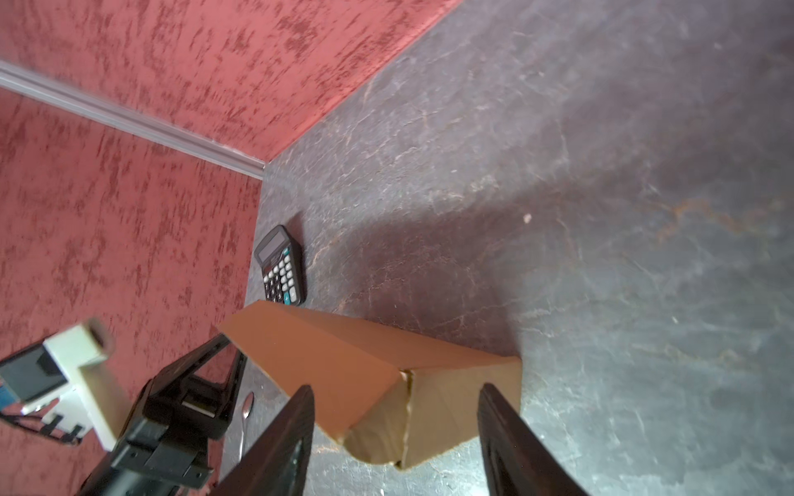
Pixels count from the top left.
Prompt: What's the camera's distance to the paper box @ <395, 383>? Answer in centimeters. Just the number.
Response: 12.9

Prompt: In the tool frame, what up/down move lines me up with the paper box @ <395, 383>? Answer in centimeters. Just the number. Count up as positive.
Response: -2.6

